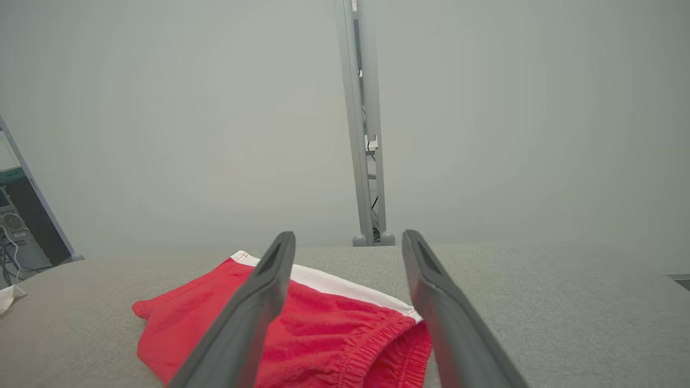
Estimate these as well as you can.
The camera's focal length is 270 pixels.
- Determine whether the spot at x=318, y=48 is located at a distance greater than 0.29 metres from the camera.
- Yes
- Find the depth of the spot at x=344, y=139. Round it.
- Roughly 64 centimetres
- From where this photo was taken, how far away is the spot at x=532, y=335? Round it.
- Roughly 23 centimetres
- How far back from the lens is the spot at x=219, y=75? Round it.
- Roughly 62 centimetres
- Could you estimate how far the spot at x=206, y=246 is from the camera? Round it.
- Roughly 78 centimetres
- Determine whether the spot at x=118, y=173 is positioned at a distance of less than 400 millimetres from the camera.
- No
